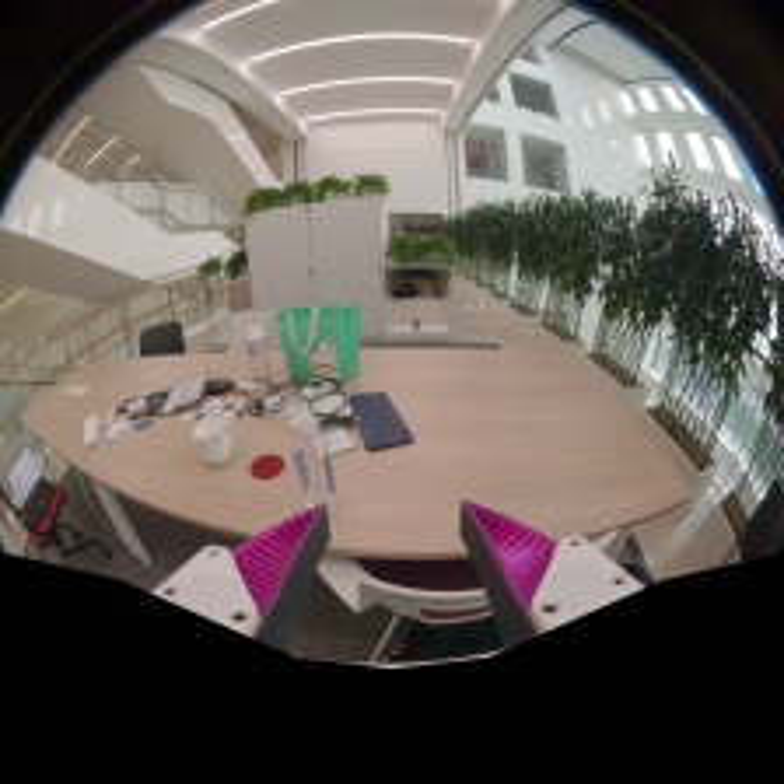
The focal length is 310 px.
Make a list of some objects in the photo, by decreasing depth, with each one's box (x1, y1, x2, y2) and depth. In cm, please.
1. green potted plant: [224, 248, 248, 280], 319.3 cm
2. green potted plant: [416, 234, 455, 266], 313.6 cm
3. green potted plant: [385, 234, 420, 266], 311.9 cm
4. white cabinet: [245, 196, 385, 336], 304.8 cm
5. green potted plant: [196, 256, 220, 284], 304.7 cm
6. green potted plant: [354, 175, 388, 200], 280.0 cm
7. green potted plant: [315, 175, 354, 200], 279.2 cm
8. green potted plant: [284, 182, 315, 206], 276.7 cm
9. green potted plant: [245, 189, 284, 214], 273.5 cm
10. black chair: [140, 322, 186, 357], 173.0 cm
11. clear plastic bottle: [245, 326, 273, 385], 101.4 cm
12. black cable: [248, 378, 354, 430], 97.6 cm
13. dark blue keyboard: [350, 392, 413, 452], 83.9 cm
14. red round coaster: [248, 455, 284, 480], 68.0 cm

